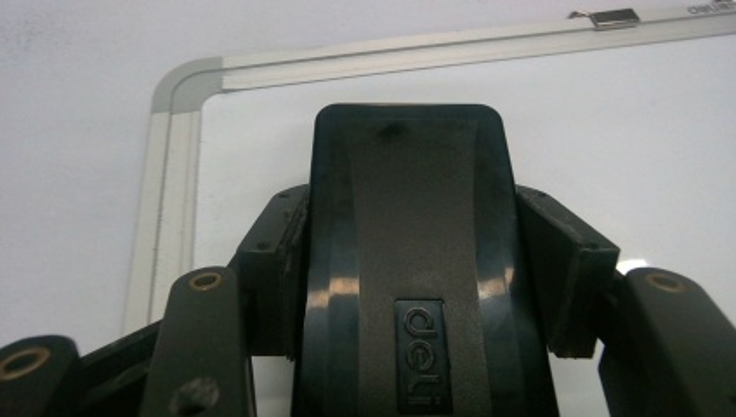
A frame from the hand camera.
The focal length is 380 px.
Straight-line distance, the spot at (118,165) to the spot at (585,284), in cm? Just the number. 15.2
How far into the scene is the spot at (40,190), counting from the camera, in cm? Just the number. 13.4
How far does the spot at (118,165) lie from the point of view of this shot, in cm? Just the number. 13.8
The spot at (205,110) — depth, in cm? Just the number. 13.5
